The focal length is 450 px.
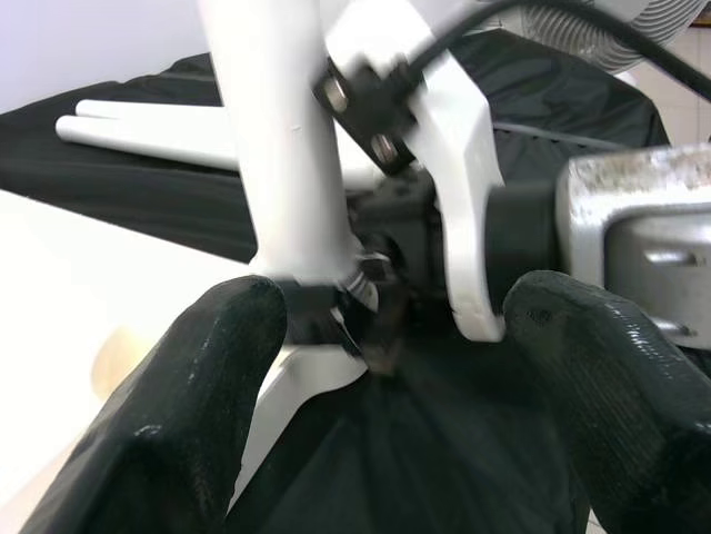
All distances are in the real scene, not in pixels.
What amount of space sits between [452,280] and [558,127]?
0.382 meters

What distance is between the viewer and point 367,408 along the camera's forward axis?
0.193 meters

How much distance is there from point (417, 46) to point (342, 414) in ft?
0.469

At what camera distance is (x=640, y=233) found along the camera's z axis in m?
0.112

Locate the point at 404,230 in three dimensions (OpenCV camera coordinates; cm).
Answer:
(1.5, -1.1, 14.6)

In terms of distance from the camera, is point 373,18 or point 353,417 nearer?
point 373,18

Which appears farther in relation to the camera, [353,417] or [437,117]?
[353,417]

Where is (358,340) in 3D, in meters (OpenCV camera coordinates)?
(0.000, 0.026, 0.158)

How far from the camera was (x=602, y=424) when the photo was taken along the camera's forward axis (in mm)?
66

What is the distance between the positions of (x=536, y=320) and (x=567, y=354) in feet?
0.039

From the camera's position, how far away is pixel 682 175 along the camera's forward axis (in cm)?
11.1

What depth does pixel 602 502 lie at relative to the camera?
0.067m

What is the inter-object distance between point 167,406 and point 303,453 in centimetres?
13.6

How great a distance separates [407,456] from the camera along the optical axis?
0.176 m

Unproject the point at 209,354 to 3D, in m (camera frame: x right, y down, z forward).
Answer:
(-0.022, 0.013, 0.065)

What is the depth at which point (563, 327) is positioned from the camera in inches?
3.11

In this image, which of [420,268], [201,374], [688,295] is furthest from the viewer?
[420,268]

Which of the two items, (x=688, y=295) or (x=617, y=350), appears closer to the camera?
(x=617, y=350)

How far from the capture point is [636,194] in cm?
11.3

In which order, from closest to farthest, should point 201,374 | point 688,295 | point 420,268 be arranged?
point 201,374 → point 688,295 → point 420,268

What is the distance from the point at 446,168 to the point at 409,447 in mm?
112

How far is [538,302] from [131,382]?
0.237 ft

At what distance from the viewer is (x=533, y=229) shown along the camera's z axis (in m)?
0.127
